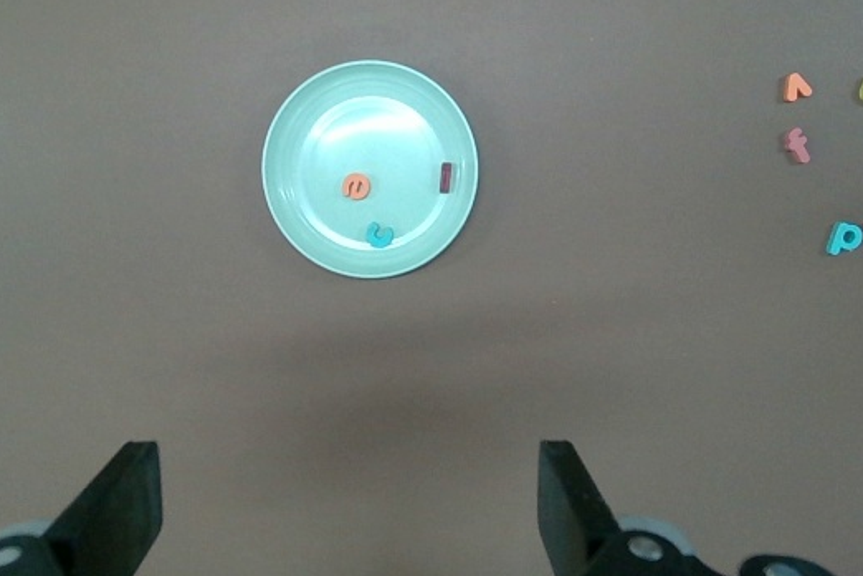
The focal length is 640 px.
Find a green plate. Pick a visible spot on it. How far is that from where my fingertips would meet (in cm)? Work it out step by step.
Where the fingertips would meet: at (351, 455), depth: about 16.4 cm
Green plate: at (374, 121), depth: about 60.0 cm
Ahead = object depth - fingertip depth = 60.0 - 16.4 = 43.6 cm
Right of the fingertips: about -0.6 cm
Down from the fingertips: about -14.7 cm
Total distance = sqrt(ahead^2 + right^2 + down^2) = sqrt(43.6^2 + (-0.6)^2 + (-14.7)^2) = 46.0 cm
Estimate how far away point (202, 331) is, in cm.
62.3
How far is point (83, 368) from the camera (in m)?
0.63
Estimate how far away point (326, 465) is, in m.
0.63
